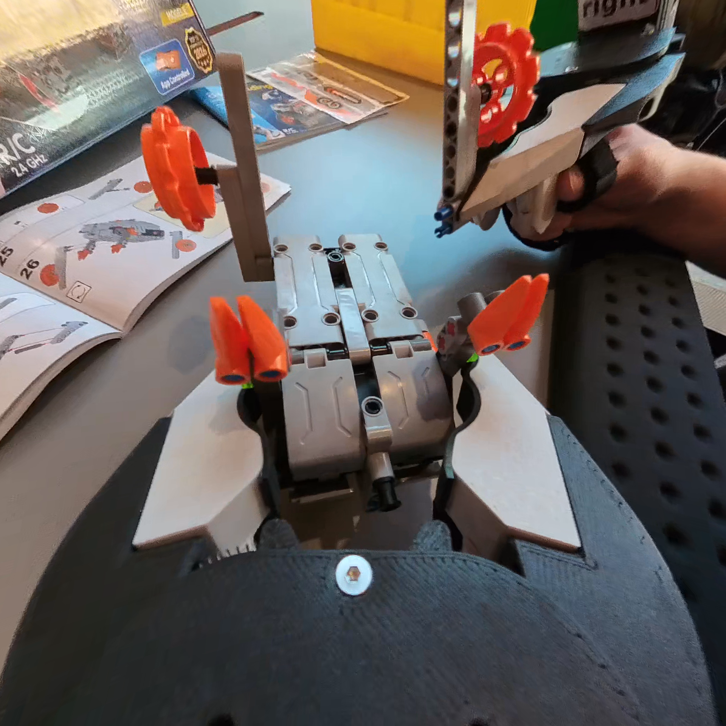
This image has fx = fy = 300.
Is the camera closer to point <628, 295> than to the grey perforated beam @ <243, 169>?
No.

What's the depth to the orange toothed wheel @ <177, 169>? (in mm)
106

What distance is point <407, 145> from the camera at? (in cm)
33.4

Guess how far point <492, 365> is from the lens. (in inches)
4.3

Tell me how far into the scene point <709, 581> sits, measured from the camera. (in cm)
13.1

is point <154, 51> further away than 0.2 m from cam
Yes.

